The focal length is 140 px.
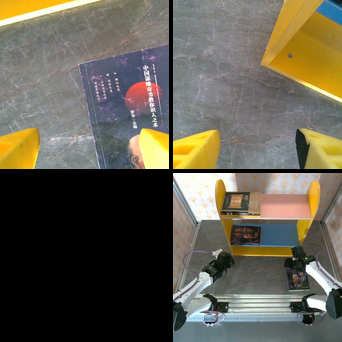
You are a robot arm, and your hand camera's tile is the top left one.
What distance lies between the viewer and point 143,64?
0.454 feet

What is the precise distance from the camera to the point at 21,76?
19.8cm

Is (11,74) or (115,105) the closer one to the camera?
(115,105)

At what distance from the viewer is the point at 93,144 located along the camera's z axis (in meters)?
0.182

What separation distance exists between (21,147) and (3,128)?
17.3 cm

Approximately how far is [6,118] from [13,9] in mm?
154

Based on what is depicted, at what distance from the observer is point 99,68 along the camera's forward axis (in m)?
0.155

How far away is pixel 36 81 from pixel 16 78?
0.032m

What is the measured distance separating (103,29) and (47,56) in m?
0.080

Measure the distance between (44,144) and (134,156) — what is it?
12.3cm

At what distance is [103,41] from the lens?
0.542 feet

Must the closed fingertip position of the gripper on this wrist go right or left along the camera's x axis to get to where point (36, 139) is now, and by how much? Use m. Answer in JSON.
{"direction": "left", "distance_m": 0.035}

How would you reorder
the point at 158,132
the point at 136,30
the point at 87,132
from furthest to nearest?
the point at 87,132 → the point at 136,30 → the point at 158,132

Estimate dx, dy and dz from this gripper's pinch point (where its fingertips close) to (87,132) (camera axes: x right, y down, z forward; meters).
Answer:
(0.000, 0.029, 0.088)

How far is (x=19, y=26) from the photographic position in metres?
0.191

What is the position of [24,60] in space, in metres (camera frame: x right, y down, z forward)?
(-0.084, -0.033, 0.194)

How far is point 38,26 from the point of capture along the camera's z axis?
0.603ft

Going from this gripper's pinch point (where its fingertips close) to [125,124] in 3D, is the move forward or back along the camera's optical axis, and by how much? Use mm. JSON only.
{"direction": "forward", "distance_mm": 62}

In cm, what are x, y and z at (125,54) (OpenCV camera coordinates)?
(4.3, -3.2, 14.3)

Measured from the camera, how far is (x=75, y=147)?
0.618 ft

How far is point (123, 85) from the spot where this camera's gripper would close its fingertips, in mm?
76

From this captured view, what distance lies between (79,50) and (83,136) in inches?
4.43

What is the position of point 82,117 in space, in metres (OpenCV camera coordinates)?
(-0.003, 0.043, 0.182)

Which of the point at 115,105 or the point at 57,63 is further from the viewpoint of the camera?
the point at 57,63

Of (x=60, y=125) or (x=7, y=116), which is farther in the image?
(x=7, y=116)

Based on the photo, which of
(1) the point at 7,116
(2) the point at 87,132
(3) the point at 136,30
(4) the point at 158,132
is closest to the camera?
(4) the point at 158,132

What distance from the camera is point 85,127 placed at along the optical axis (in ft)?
0.597
